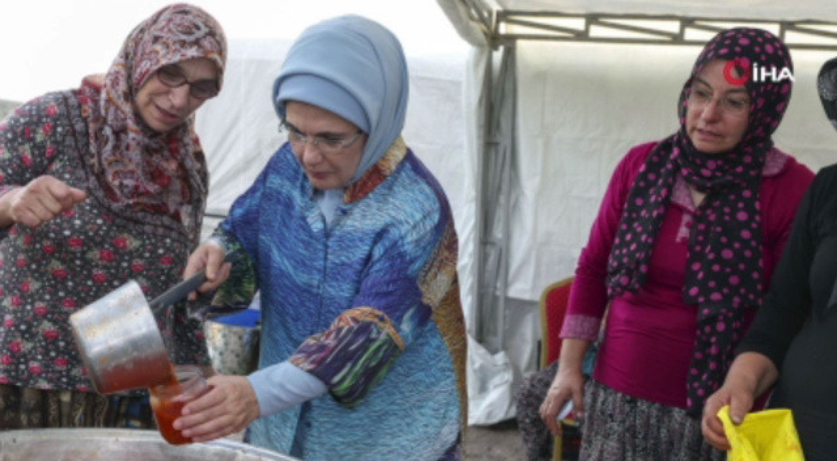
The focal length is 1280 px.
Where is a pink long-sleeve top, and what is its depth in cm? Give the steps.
Position in the image: (659, 300)
Edges: (594, 376), (772, 151)
Span in pixels = sqrt((772 - 594)^2 + (376 - 151)^2) = 287 px
True span ≈ 67.7 cm
Depth = focal length * true span / span in pixels = 1280 * 67.7 / 287 = 301.9 cm
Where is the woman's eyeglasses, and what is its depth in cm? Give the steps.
Position in the image: (318, 140)
Edges: (279, 131), (353, 143)
Span in pixels = sqrt((353 - 279)^2 + (143 - 131)^2) = 75 px
True span ≈ 14.3 cm
Depth = focal length * true span / span in pixels = 1280 * 14.3 / 75 = 244.1 cm
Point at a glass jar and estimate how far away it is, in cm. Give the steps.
Position in the image: (175, 400)
Edges: (162, 436), (190, 366)
Span in pixels = sqrt((190 - 162)^2 + (436 - 366)^2) = 75 px
True span ≈ 13.1 cm
Depth = focal length * true span / span in pixels = 1280 * 13.1 / 75 = 223.6 cm
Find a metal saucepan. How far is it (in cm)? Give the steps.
Position in the image: (126, 337)
Edges: (90, 380), (200, 271)
Span in pixels = sqrt((200 - 90)^2 + (380 - 271)^2) = 155 px
True span ≈ 26.1 cm
Depth = focal length * true span / span in pixels = 1280 * 26.1 / 155 = 215.5 cm
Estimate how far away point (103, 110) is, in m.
2.99
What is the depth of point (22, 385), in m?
2.91
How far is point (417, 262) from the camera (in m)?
2.41
